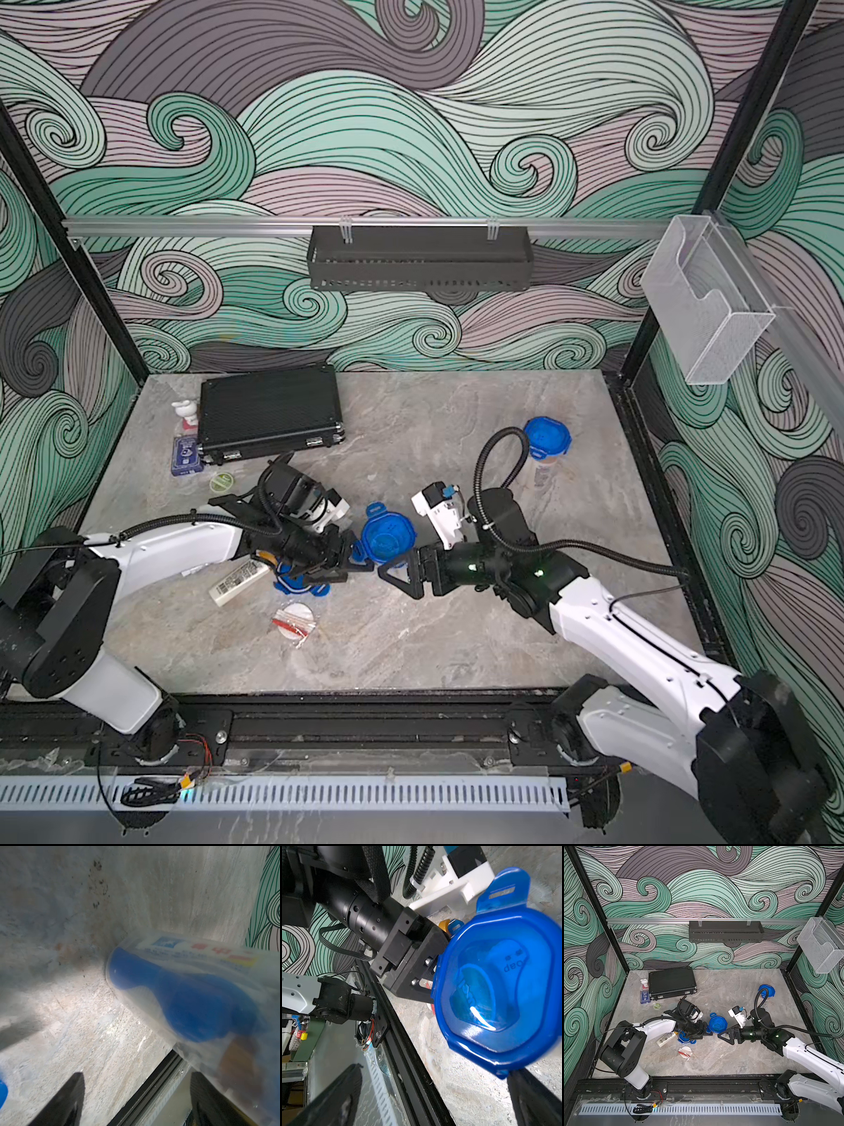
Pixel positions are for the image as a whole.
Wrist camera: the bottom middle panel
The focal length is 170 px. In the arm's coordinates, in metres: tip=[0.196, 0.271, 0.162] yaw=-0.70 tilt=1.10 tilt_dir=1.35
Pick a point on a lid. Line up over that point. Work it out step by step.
Lid: at (511, 993)
Where the gripper would land: (523, 1068)
Error right in the picture: about 0.046 m (measured parallel to the ground, though from here the point appears left of the landing spot)
Error up in the picture: about 0.036 m
Picture right, in the arm's axes = (cos(yaw), sin(yaw)) = (cos(-0.70), sin(-0.70)) = (0.765, -0.644)
Picture up, in the arm's axes = (-sin(yaw), cos(yaw)) = (0.644, 0.765)
Move = error right * picture right + error up * picture up = 0.046 * (0.765, -0.644) + 0.036 * (0.644, 0.765) = (0.058, -0.002) m
Goal = tip + move = (0.196, 0.271) + (0.058, -0.002) = (0.254, 0.269) m
Length of the move = sqrt(0.058^2 + (-0.002)^2) = 0.058 m
Lined up before the move (within 0.02 m)? 0.058 >= 0.02, so no
